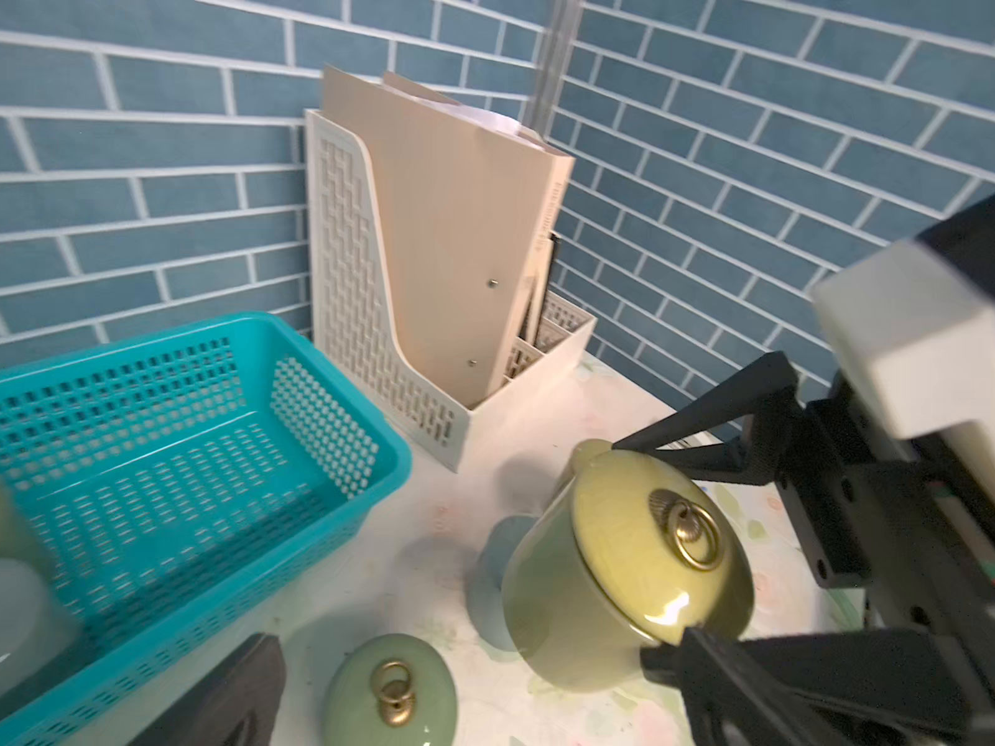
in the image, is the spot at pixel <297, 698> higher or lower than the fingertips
lower

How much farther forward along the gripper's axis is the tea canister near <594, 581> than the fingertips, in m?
about 0.033 m

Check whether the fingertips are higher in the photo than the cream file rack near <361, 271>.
no

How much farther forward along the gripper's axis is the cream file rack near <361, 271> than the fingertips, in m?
about 0.396 m

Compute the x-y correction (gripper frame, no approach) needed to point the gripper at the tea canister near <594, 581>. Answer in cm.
right: 3.7 cm, down: 2.2 cm

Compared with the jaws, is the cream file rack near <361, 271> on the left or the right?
left

